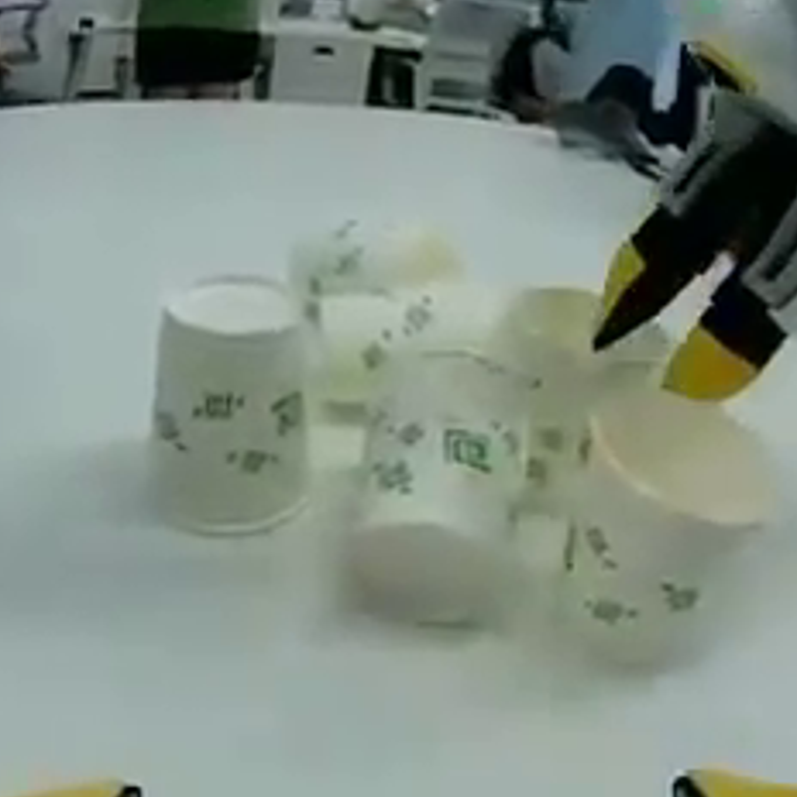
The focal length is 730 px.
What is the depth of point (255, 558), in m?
0.28
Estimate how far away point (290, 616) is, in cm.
25.5
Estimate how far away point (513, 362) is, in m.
0.32
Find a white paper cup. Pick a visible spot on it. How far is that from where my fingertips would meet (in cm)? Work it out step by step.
Where the fingertips would meet: at (389, 739), depth ≈ 12.4 cm
White paper cup: at (441, 451), depth ≈ 25.1 cm
Ahead = object depth - fingertip depth = 25.1 - 12.4 = 12.7 cm
Right of the fingertips ≈ 1.6 cm
Down from the fingertips ≈ -5.3 cm
Straight-line distance = sqrt(ahead^2 + right^2 + down^2) = sqrt(12.7^2 + 1.6^2 + (-5.3)^2) = 13.9 cm
